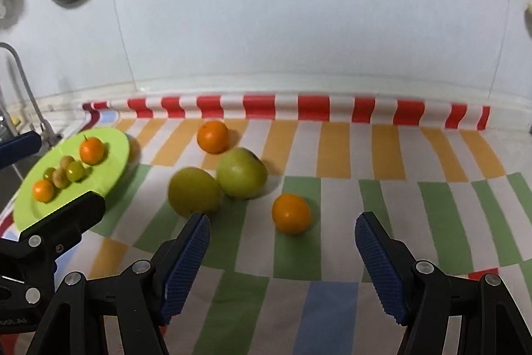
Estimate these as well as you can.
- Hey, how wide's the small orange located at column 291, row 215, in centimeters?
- 3.2 cm
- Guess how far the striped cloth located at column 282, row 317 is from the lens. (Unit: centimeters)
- 15.7 cm
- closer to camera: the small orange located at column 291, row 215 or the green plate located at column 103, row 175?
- the small orange
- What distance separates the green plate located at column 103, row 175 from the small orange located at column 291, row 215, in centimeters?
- 25.2 cm
